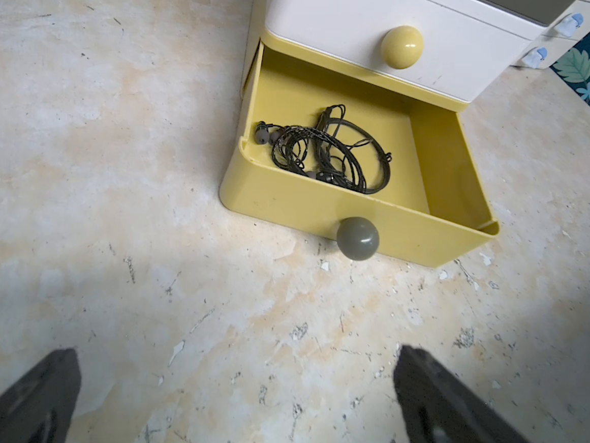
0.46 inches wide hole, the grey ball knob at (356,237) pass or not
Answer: no
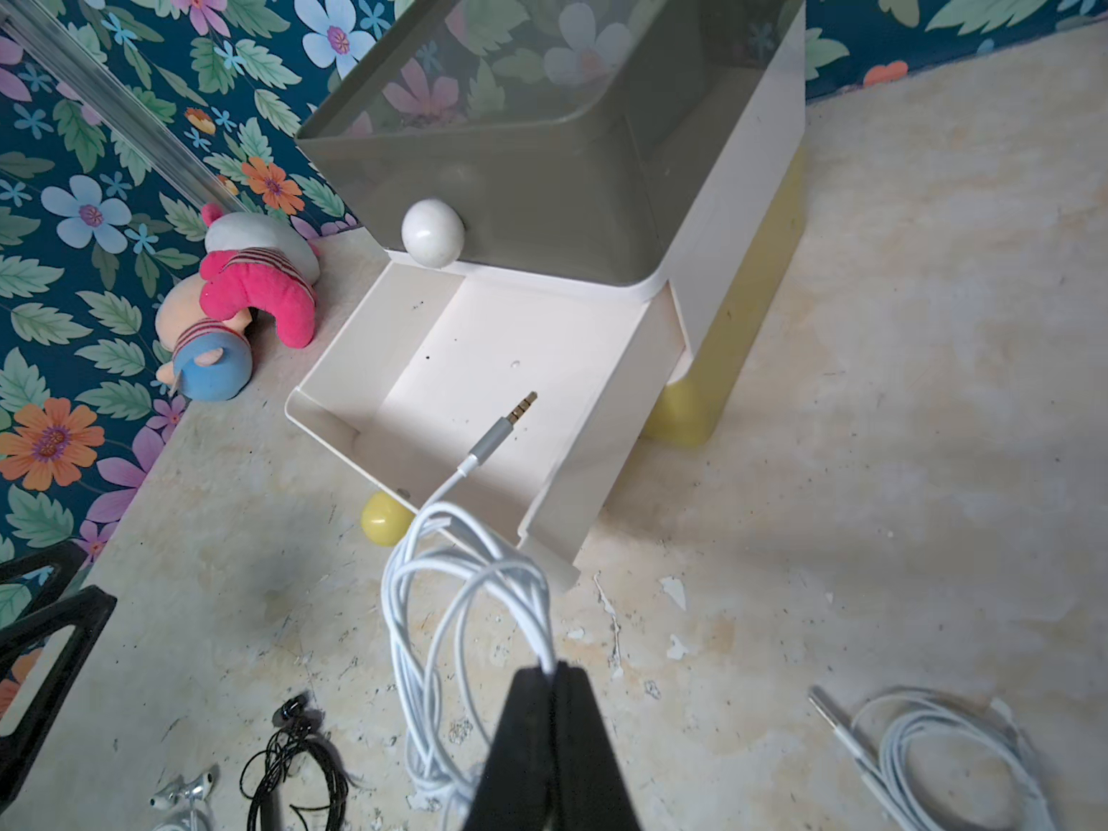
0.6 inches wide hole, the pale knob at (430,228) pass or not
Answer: no
